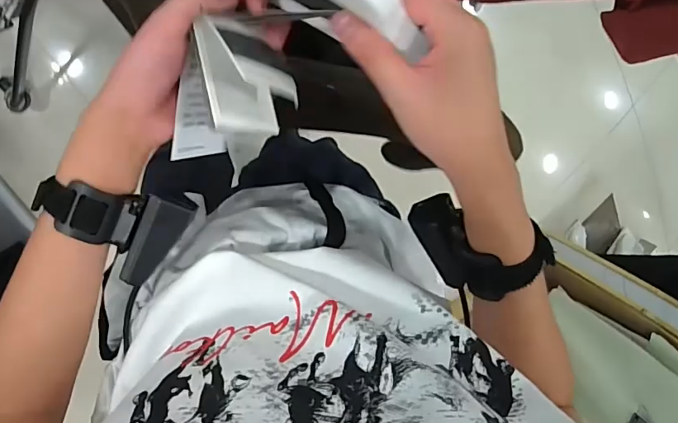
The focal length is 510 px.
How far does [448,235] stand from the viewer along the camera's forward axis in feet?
1.14

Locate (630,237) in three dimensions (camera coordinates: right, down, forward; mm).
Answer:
(1346, 112, 2025)

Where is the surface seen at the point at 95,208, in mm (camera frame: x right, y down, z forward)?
(-149, -2, 287)

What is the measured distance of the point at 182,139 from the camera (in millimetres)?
321

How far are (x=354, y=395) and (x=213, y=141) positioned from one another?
198 millimetres

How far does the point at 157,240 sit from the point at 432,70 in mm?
202

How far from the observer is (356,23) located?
25.8 centimetres

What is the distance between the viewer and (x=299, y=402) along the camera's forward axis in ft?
0.83

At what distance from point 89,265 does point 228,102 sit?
0.14 metres

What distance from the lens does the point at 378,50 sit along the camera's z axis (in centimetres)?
26.2

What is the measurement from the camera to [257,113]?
0.30 metres

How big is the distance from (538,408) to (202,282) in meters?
0.23

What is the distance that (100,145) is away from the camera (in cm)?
27.9

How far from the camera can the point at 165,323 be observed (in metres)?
0.32

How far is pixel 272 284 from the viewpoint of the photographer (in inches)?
12.87

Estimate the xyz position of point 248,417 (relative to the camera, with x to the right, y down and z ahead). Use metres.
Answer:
(-0.042, 0.106, 0.243)
